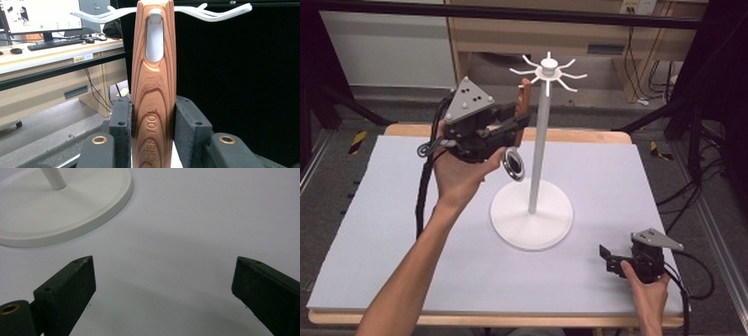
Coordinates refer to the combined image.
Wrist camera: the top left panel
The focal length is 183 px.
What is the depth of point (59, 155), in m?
1.45
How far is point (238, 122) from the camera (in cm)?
111.2
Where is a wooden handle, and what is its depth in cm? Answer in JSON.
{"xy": [153, 104], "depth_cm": 9.5}
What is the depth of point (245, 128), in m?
1.09
